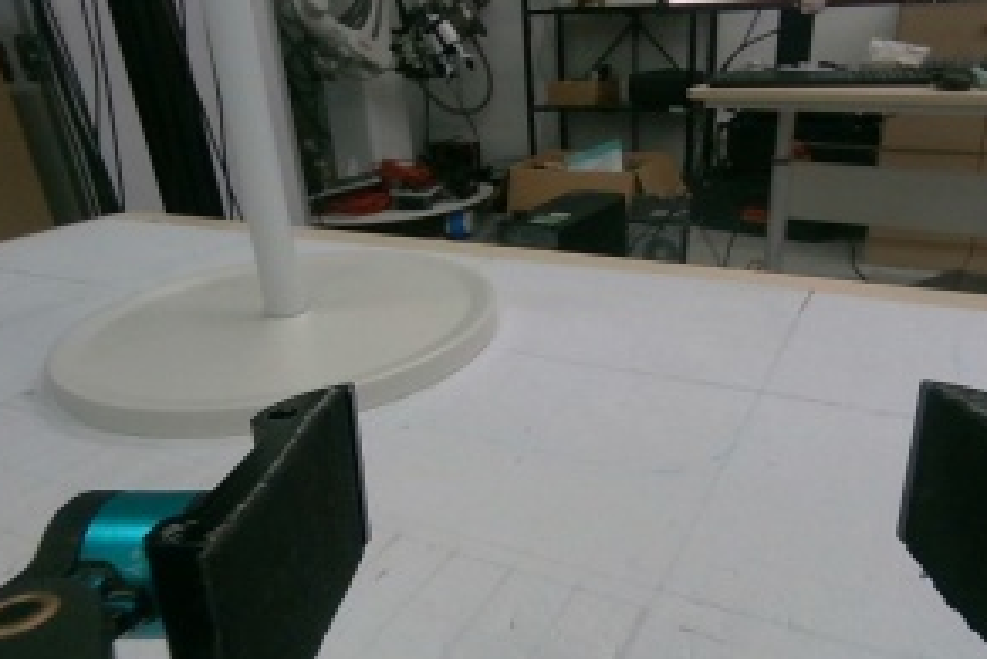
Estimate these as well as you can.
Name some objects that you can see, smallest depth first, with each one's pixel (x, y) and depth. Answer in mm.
- white round base stand: [201, 356]; 321 mm
- black keyboard: [768, 76]; 1559 mm
- cardboard box: [539, 180]; 2683 mm
- cardboard box: [559, 92]; 3079 mm

